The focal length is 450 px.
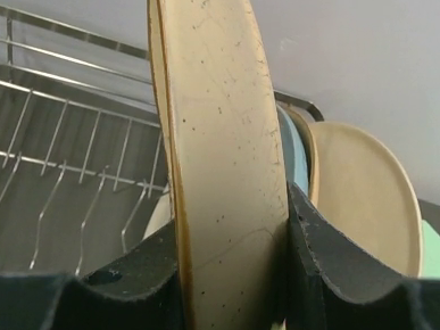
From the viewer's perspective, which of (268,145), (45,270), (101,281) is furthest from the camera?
(45,270)

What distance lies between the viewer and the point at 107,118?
1.454 ft

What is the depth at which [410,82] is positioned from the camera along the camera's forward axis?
34.5cm

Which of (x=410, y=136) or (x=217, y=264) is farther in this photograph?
(x=410, y=136)

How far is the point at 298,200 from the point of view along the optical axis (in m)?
0.12

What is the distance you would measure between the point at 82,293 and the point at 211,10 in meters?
0.07

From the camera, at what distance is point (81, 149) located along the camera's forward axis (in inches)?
16.74

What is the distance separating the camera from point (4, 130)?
0.41 m

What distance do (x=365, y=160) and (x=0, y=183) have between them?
0.30 meters

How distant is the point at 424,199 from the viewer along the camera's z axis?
546 mm

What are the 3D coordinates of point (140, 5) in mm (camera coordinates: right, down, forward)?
(-58, -116, 323)

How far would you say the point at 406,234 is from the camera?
27.9 centimetres

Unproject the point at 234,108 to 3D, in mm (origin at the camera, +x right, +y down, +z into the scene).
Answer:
(3, -12, 93)

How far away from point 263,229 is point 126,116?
0.37m

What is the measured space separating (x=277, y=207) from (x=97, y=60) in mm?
334

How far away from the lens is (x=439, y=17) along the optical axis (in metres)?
0.28

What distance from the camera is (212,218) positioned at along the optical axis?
87mm

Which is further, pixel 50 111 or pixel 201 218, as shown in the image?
pixel 50 111

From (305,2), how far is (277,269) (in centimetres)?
23.3

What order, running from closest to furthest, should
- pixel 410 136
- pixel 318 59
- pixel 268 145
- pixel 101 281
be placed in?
1. pixel 101 281
2. pixel 268 145
3. pixel 318 59
4. pixel 410 136

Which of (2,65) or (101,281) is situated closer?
(101,281)

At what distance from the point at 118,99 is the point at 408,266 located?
31.0 cm

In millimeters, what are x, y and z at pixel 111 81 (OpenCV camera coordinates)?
(-101, -79, 425)
